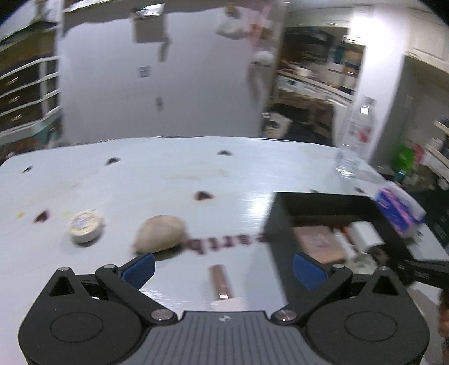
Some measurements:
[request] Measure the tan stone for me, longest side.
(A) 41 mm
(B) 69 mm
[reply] B
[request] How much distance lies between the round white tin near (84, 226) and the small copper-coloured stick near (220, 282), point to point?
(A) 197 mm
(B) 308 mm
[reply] A
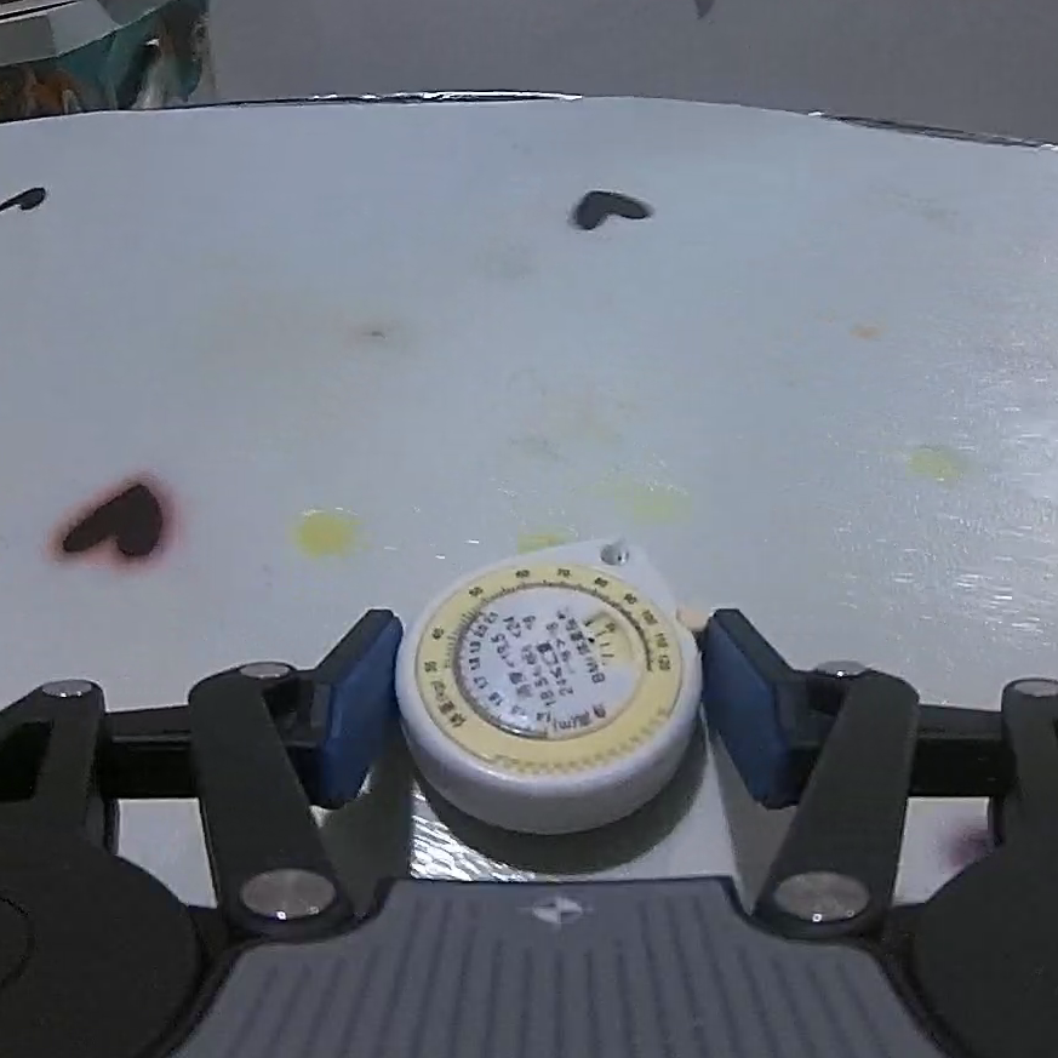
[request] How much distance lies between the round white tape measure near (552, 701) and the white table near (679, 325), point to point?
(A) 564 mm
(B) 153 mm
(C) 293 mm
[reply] B
